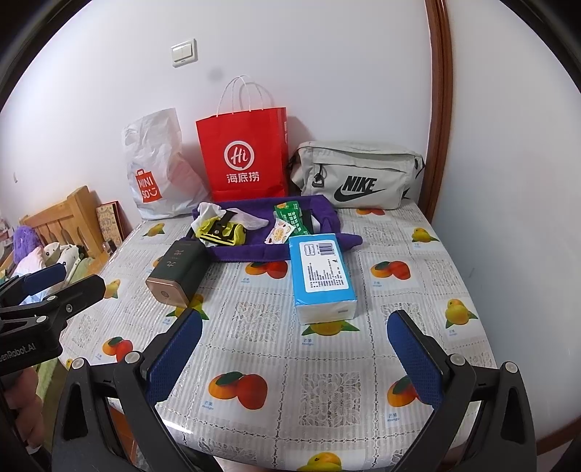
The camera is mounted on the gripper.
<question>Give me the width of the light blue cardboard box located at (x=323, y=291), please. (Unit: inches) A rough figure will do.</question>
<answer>3</answer>
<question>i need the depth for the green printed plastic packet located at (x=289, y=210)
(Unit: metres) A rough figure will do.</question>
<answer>0.50</answer>
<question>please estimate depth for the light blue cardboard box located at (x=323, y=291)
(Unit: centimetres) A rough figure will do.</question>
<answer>32</answer>
